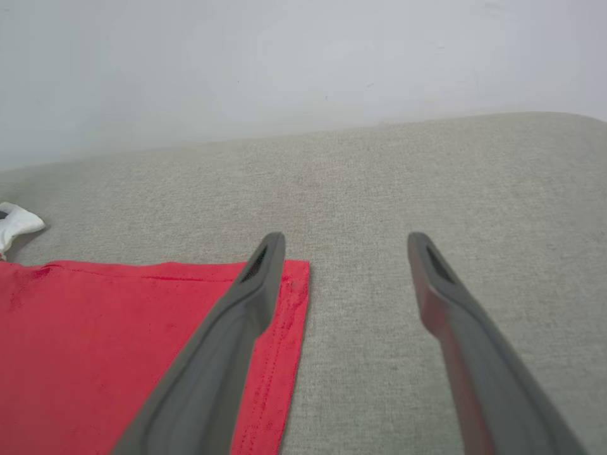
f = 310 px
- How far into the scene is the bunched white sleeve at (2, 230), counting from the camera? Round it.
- Around 31 centimeters.
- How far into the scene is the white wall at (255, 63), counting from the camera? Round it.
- Around 46 centimeters.
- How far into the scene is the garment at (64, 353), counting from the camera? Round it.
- Around 21 centimeters.
